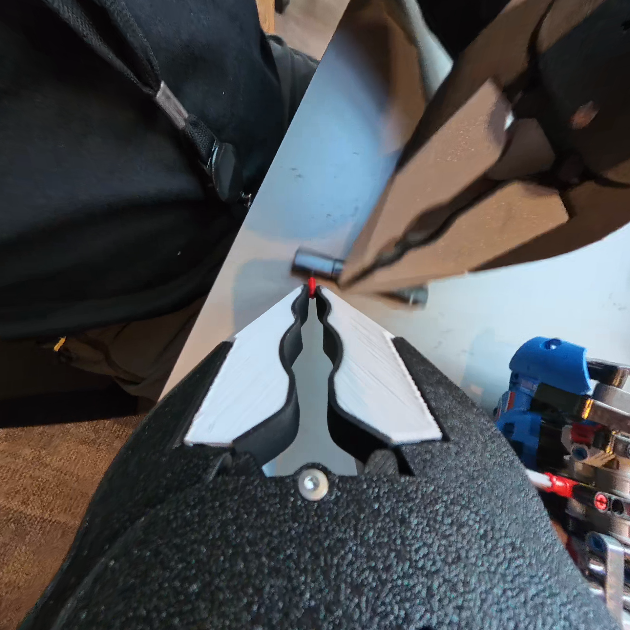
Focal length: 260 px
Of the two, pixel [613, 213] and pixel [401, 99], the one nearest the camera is pixel [613, 213].
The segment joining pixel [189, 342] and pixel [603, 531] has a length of 0.211 m.
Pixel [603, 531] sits 0.112 m from the camera.
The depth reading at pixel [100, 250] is 0.125 m.
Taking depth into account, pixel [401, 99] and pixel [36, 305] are 0.263 m apart.
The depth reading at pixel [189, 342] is 0.148 m.
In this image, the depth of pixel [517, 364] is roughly 0.139 m.
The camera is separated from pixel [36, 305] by 0.134 m.
